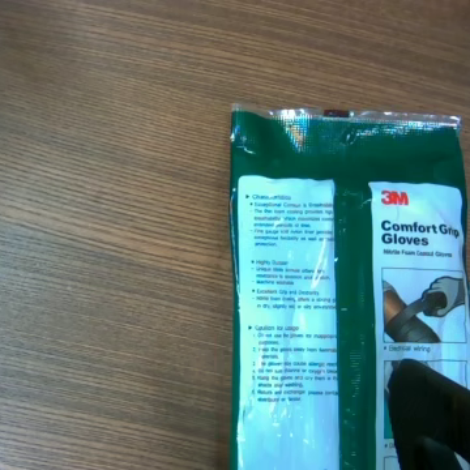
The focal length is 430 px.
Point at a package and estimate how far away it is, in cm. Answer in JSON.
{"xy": [347, 176], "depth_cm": 23.5}
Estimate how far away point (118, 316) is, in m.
0.229
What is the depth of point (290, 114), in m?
0.247
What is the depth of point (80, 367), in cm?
22.5
